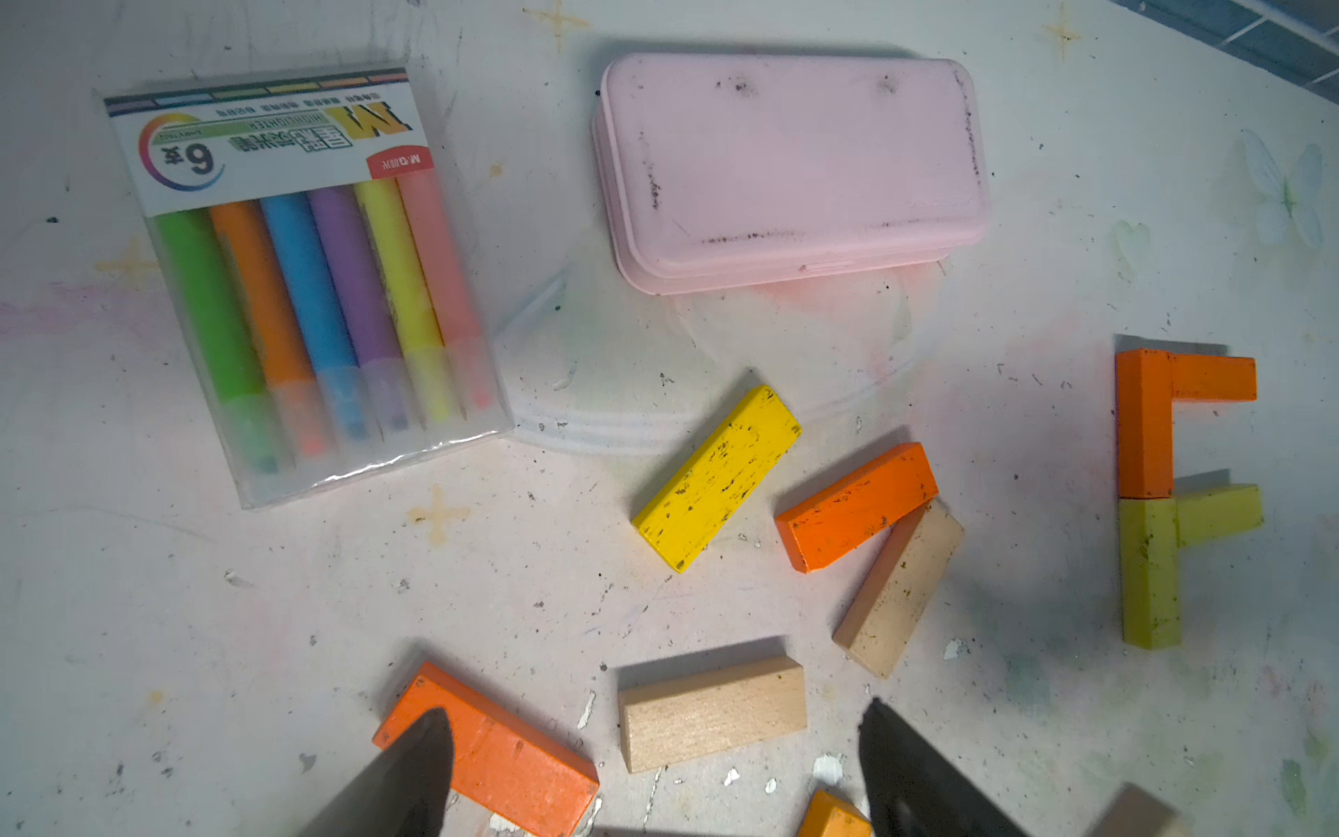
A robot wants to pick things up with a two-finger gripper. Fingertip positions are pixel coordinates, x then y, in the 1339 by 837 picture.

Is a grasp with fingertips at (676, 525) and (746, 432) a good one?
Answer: No

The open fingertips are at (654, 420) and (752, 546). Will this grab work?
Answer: Yes

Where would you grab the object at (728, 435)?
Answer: [[679, 432], [750, 515]]

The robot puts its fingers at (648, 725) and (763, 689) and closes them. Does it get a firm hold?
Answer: No

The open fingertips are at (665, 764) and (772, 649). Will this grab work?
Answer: No

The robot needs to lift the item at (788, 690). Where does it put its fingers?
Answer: [[707, 648], [714, 764]]

